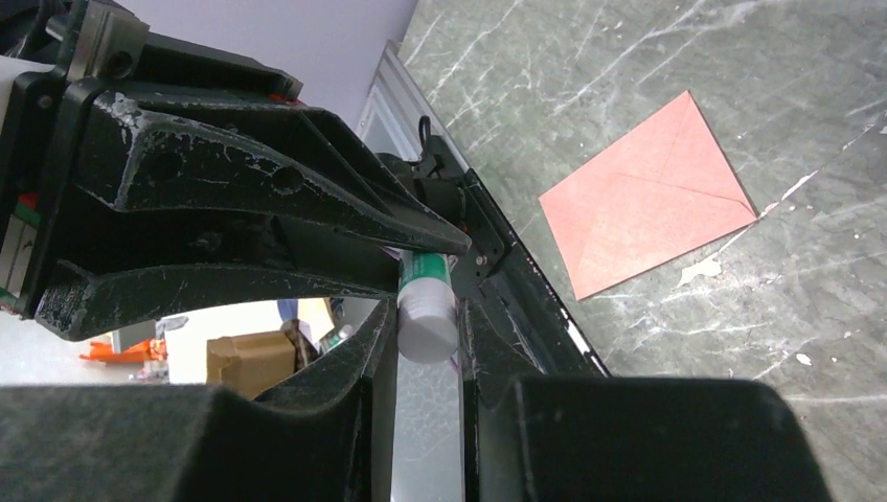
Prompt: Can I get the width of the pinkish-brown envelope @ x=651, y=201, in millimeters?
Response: Close to 107 millimeters.

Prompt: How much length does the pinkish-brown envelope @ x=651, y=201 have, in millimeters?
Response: My estimate is 161 millimeters.

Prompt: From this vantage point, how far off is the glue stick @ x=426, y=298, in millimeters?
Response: 145 millimeters from the camera.

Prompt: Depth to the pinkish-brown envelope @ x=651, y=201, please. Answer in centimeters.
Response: 36.5 centimeters.

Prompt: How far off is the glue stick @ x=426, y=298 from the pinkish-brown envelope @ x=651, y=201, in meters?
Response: Just about 0.283 meters.

